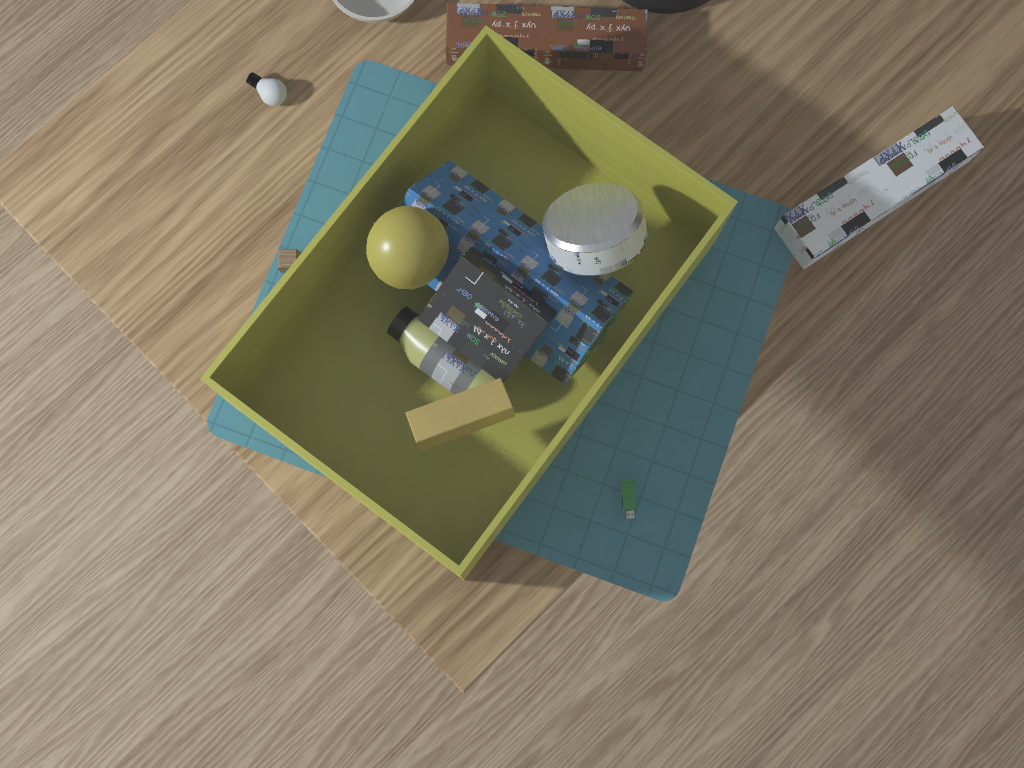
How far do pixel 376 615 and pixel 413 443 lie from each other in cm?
80.2

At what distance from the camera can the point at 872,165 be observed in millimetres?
1120

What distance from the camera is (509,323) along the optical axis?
1017 mm

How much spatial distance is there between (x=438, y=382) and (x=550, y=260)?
0.477 feet

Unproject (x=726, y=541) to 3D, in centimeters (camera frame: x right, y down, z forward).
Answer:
(32.2, 23.7, 187.0)

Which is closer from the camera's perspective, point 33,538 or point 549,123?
point 549,123

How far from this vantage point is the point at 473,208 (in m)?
1.061

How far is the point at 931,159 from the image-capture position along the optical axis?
3.682 ft

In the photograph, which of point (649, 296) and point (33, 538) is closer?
point (649, 296)

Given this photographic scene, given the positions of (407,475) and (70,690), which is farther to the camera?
(70,690)

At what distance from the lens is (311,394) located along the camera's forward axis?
1.110 m

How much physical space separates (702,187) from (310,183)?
36.4 cm

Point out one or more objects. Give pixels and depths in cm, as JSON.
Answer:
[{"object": "block", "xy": [460, 414], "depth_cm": 101.6}, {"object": "bulb", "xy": [268, 89], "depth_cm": 114.2}]

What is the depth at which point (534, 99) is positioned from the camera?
1.109 meters

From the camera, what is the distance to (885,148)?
1.166m

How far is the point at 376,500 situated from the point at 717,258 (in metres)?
0.380

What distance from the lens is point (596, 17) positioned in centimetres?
114.4

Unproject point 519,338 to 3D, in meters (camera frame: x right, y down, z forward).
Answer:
(0.006, -0.037, 1.020)
